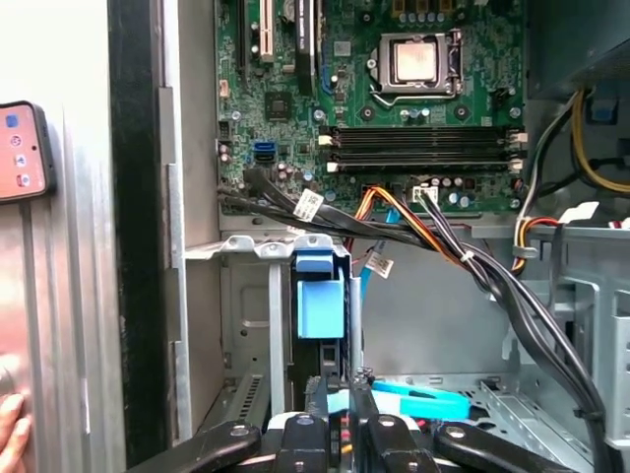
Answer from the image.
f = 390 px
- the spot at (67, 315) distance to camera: 34 cm
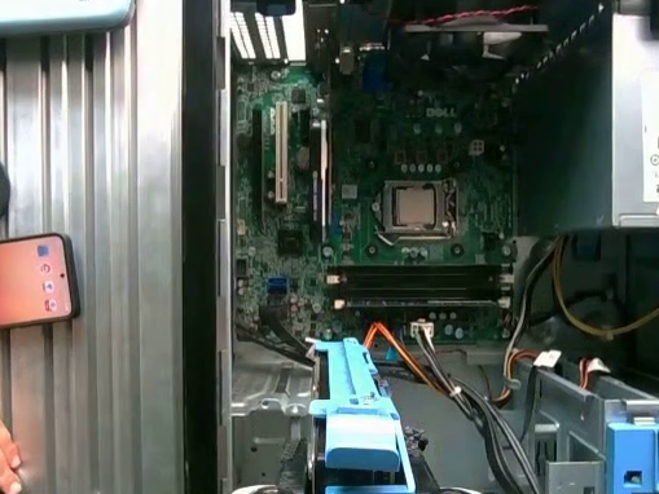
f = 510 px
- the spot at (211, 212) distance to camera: 29 cm
